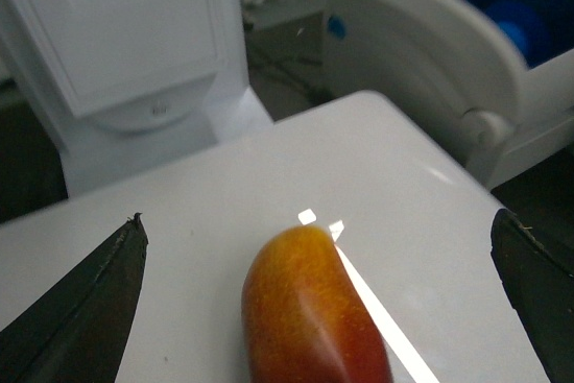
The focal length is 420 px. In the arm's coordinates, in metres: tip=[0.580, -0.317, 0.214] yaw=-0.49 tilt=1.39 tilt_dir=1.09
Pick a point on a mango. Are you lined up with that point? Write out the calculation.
Mango: pixel (309, 328)
Going straight down, the gripper lands at: (313, 375)
Gap right in the picture: about 0.000 m
Gap up in the picture: about 0.018 m
Picture right, in the arm's axes = (cos(yaw), sin(yaw)) = (cos(-0.49), sin(-0.49)) = (0.882, -0.471)
Picture up, in the arm's axes = (-sin(yaw), cos(yaw)) = (0.471, 0.882)
Move = gap right * picture right + gap up * picture up = 0.000 * (0.882, -0.471) + 0.018 * (0.471, 0.882) = (0.008, 0.016) m
Target = tip + move = (0.580, -0.317) + (0.008, 0.016) = (0.588, -0.301) m
Length of the move = sqrt(0.008^2 + 0.016^2) = 0.018 m
Lined up (within 0.02 m)? 0.018 < 0.02, so yes
